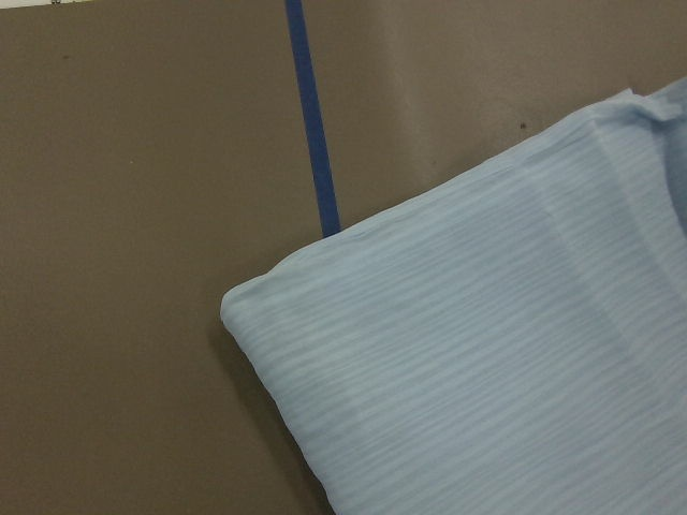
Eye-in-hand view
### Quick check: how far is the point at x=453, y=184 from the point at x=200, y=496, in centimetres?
That's roughly 20.2 centimetres.

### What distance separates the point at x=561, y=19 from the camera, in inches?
Approximately 12.4 inches.

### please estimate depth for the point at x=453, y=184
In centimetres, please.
27.7 centimetres.

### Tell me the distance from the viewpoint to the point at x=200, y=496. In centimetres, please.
Approximately 22.6 centimetres.

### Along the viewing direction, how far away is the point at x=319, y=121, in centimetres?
About 28.4 centimetres.

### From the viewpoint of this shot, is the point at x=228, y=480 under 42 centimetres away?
yes

